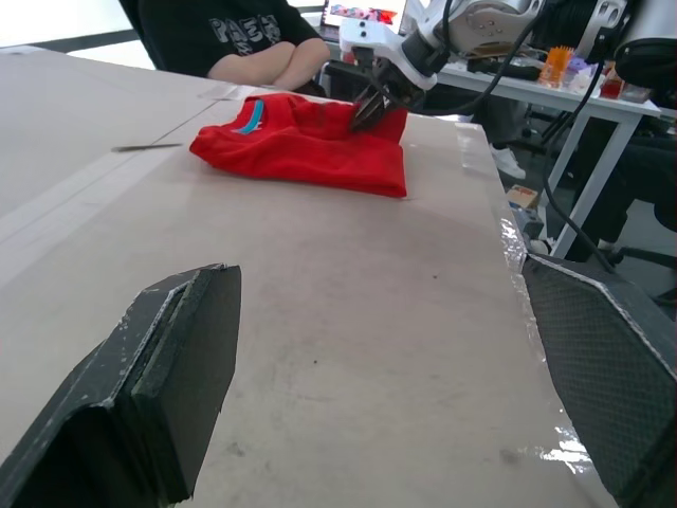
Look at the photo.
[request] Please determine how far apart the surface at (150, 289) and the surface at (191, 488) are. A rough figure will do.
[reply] 0.03 m
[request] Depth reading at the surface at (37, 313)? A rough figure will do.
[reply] 0.23 m
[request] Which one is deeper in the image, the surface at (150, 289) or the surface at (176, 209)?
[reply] the surface at (176, 209)
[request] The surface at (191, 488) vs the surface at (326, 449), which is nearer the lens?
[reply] the surface at (191, 488)
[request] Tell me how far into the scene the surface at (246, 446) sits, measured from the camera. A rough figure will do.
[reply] 0.18 m
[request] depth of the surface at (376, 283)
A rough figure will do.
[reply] 0.28 m
